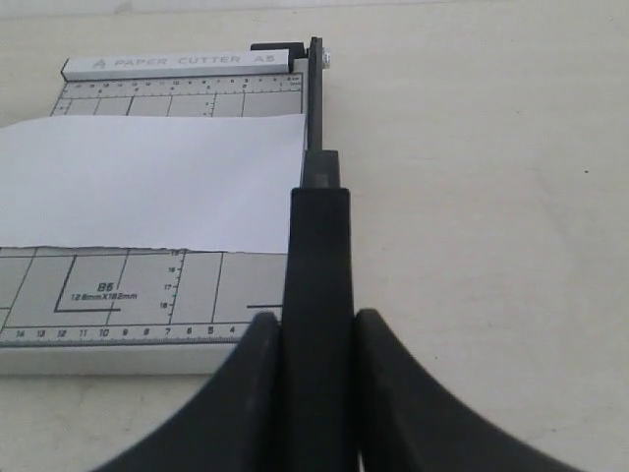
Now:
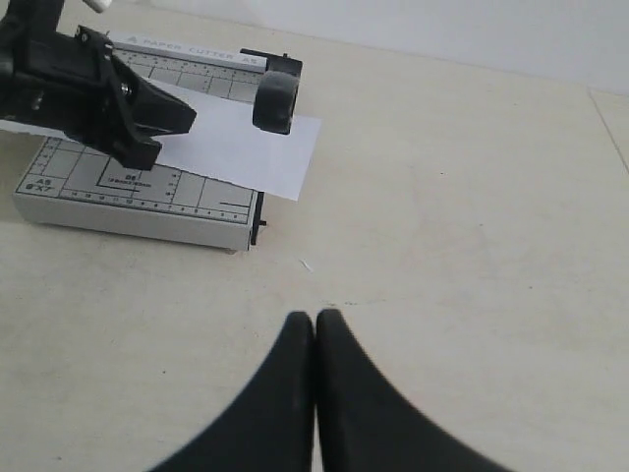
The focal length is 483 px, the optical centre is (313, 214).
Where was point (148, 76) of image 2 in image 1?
[126, 112]
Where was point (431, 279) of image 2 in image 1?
[624, 370]
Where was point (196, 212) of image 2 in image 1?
[210, 334]
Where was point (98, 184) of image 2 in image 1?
[57, 309]
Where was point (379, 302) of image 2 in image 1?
[545, 433]
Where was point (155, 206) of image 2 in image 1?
[146, 335]
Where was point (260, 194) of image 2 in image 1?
hidden
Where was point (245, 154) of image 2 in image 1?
[277, 210]
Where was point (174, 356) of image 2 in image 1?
out of view
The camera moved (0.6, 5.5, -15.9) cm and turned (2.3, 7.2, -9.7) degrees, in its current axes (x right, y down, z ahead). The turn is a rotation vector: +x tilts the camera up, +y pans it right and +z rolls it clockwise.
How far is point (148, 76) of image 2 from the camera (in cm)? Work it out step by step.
Same point in image 1: (126, 112)
Lens distortion: small
Without the rotation = (126, 112) rotated by (-2.3, -7.2, 9.7) degrees = (74, 90)
Disparity in x = 74 - 148 = -74 px
Pixels from centre = 74 - 313 = -239 px
Depth = (focal length * move right - pixels from centre * move ahead) / disparity = (483 * 0.6 - (-239) * (-15.9)) / (-74) = (289.8 - 3800.1) / (-74) = -3510.3 / (-74) = 47.4 cm
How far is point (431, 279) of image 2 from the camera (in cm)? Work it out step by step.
Same point in image 1: (624, 370)
Lens distortion: small
Without the rotation = (624, 370) rotated by (-2.3, -7.2, 9.7) degrees = (519, 424)
Disparity in y = 424 - 279 = 145 px
Pixels from centre = 424 - 214 = 210 px
Depth = (focal length * move down - pixels from centre * move ahead) / disparity = (483 * 5.5 - 210 * (-15.9)) / 145 = (2656.5 - (-3339)) / 145 = 5995.5 / 145 = 41.3 cm
